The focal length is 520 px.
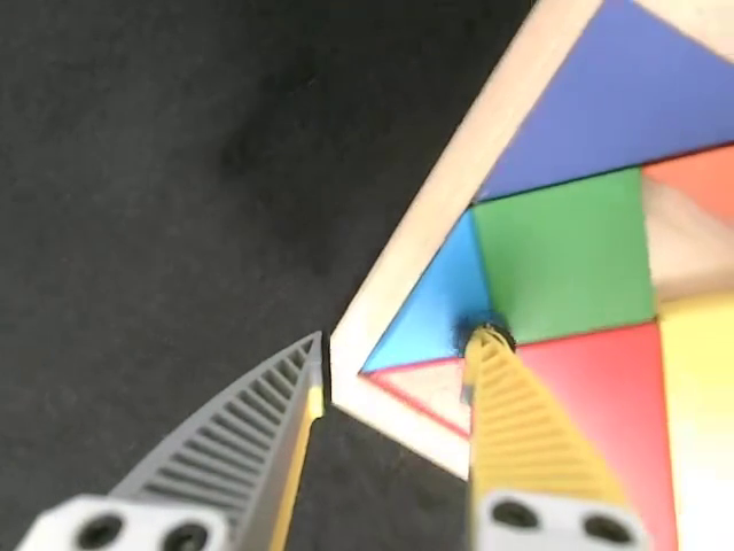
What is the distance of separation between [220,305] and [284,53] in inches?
2.45

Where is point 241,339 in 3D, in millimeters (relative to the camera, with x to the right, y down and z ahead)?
(-29, 18, 135)

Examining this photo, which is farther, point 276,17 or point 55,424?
point 55,424

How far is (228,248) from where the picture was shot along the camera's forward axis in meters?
0.128

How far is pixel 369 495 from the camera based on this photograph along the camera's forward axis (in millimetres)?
144

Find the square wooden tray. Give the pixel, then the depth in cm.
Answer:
(460,150), 11.2 cm

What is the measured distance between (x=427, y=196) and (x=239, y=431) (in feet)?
0.203

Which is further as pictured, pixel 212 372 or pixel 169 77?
pixel 212 372

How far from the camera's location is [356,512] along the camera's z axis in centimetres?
14.7

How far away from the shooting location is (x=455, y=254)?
4.69 inches

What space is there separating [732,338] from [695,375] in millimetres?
12

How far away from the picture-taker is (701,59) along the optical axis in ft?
0.331

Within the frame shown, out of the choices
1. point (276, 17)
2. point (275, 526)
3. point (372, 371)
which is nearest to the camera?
point (275, 526)

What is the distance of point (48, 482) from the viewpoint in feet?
0.517

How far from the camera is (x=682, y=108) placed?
0.342 ft

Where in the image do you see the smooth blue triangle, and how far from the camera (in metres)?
(435, 310), 0.124 metres

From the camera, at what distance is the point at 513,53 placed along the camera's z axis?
0.105m

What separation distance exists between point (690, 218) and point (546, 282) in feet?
0.105

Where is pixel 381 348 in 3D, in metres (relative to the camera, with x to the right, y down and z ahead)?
(0.007, 0.020, 0.129)
